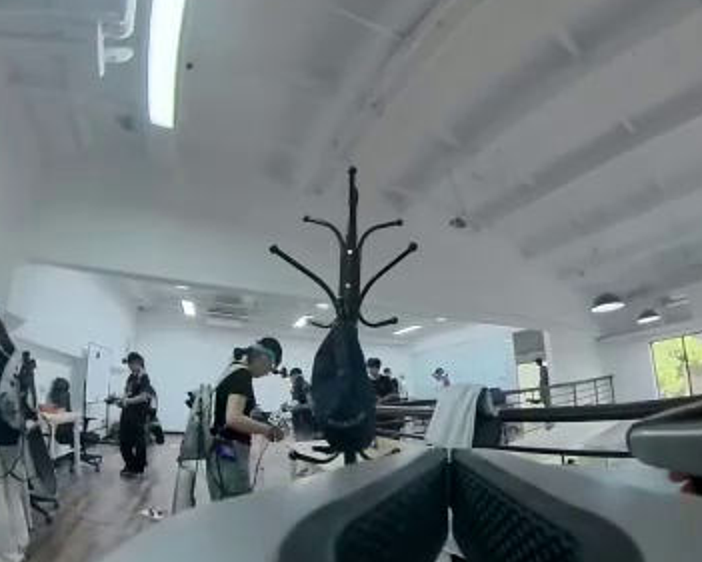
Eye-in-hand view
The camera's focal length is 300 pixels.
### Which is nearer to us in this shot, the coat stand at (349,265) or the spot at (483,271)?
It's the coat stand at (349,265).

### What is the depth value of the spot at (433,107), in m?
Roughly 2.488 m.

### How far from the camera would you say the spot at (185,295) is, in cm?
530.0 cm or so.

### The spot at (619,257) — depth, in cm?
Approximately 380.6 cm.

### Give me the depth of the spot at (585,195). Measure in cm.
The camera is 312.6 cm from the spot at (585,195).

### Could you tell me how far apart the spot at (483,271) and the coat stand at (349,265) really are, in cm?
Estimated: 398.3 cm.

